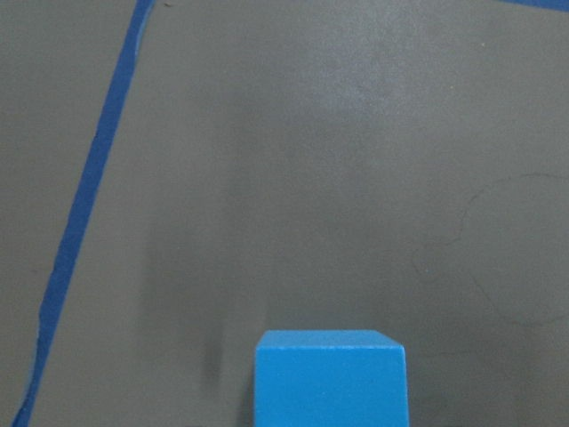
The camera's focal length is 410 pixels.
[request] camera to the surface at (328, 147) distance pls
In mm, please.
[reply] 196 mm
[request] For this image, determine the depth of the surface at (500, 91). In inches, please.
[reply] 7.8 in
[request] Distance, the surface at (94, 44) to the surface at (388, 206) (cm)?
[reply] 16.7 cm
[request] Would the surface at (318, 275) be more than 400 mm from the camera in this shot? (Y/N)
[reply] N
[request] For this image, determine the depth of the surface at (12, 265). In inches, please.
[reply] 7.4 in
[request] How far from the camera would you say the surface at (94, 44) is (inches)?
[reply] 8.1 in
